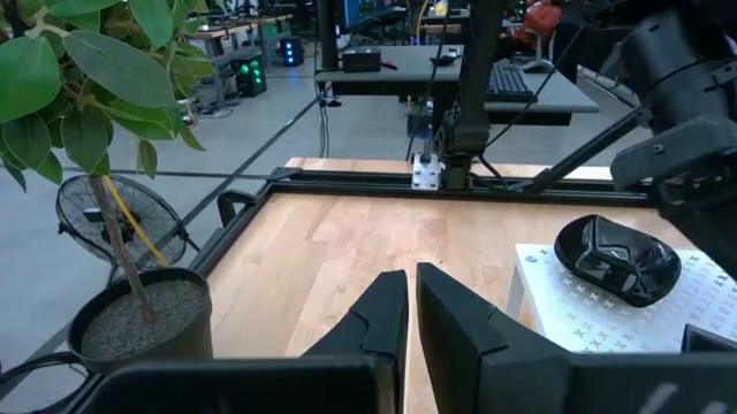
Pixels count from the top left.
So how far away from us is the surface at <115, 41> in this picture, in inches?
Depth: 6.7 inches.
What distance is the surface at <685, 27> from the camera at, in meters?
The depth is 0.240 meters.
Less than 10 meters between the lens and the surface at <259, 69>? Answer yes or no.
yes
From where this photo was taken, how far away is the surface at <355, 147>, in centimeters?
It's about 307.6 centimeters away.
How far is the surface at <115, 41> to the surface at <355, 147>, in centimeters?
Roughly 294.0 centimeters in a straight line.
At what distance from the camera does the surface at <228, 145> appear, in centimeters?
I'd estimate 352.8 centimeters.
